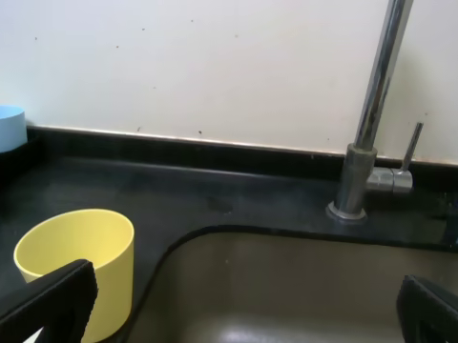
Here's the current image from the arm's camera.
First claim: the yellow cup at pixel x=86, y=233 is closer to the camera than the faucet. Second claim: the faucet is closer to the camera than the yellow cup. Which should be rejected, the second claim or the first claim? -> The second claim
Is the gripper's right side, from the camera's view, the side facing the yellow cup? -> No
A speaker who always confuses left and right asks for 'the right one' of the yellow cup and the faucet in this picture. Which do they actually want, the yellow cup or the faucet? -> The yellow cup
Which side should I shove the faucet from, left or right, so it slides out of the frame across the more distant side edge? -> Right
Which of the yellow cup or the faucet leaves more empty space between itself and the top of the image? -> The yellow cup
